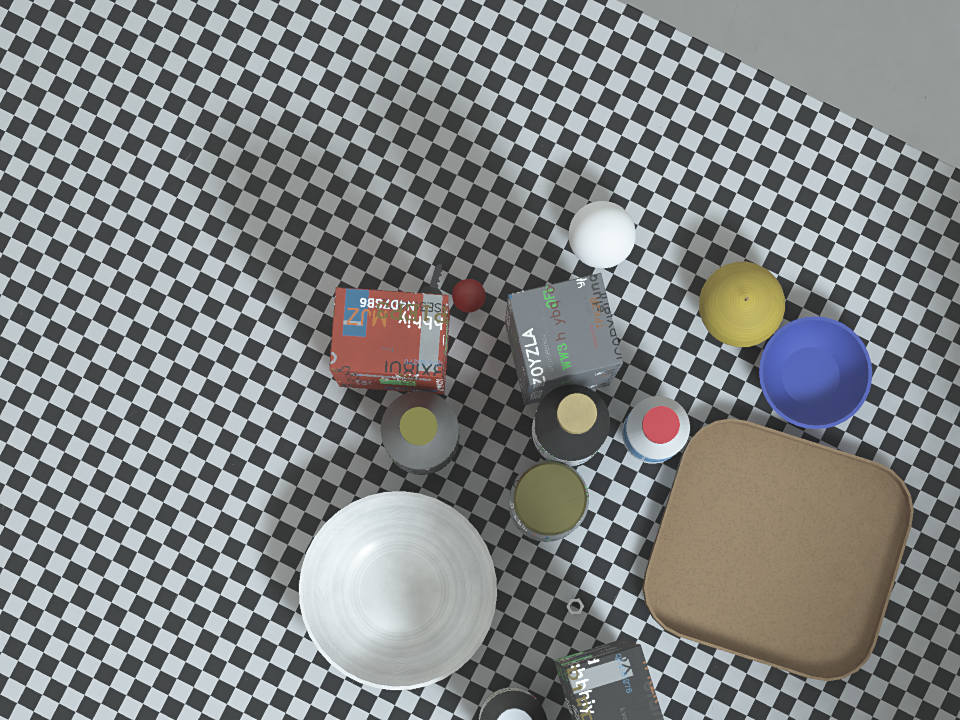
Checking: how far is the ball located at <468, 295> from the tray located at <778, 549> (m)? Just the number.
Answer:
0.34
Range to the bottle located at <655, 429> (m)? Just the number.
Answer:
2.10
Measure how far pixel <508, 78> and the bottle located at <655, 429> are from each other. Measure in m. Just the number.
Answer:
0.35
